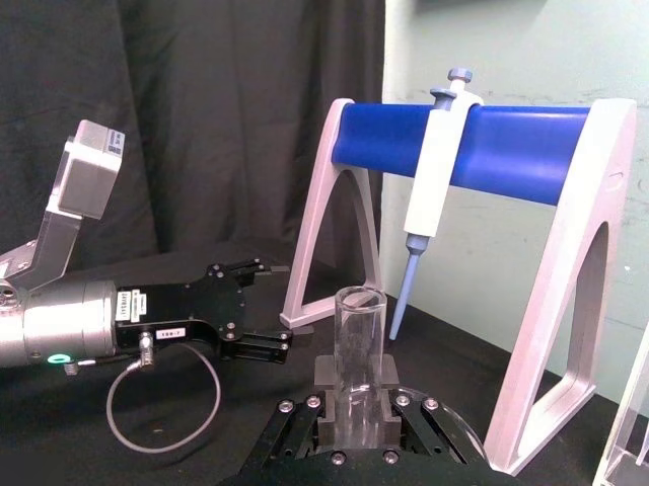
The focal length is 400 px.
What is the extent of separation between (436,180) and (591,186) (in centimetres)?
11.2

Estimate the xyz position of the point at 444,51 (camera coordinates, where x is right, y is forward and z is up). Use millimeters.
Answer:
(230, 756, 368)

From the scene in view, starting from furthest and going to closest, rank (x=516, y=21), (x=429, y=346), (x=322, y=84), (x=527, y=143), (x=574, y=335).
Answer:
(x=322, y=84)
(x=516, y=21)
(x=429, y=346)
(x=574, y=335)
(x=527, y=143)

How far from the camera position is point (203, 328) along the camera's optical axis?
31.1 cm

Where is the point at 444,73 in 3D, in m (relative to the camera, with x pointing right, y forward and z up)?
(0.233, 0.767, 0.330)

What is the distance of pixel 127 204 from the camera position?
0.651m

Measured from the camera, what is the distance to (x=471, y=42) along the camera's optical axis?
714mm

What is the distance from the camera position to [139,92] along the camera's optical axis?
0.619 metres

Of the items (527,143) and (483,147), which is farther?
(483,147)

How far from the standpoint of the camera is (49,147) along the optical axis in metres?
0.571

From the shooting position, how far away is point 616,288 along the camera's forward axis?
0.641m

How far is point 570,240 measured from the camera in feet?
0.868

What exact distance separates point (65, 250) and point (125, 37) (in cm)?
48.8

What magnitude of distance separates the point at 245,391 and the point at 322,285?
0.256 metres

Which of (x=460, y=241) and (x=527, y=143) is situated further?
(x=460, y=241)

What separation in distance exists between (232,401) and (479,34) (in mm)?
711

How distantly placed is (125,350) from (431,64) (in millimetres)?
747

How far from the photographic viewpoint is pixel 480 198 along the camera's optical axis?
0.789 meters

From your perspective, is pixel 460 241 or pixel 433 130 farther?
pixel 460 241

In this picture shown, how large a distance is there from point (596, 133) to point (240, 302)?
0.933 ft

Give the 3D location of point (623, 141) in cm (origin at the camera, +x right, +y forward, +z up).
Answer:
(19.4, 25.6, 6.7)

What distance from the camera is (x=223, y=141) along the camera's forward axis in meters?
0.721

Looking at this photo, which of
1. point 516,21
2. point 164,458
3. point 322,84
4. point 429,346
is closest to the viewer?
point 164,458
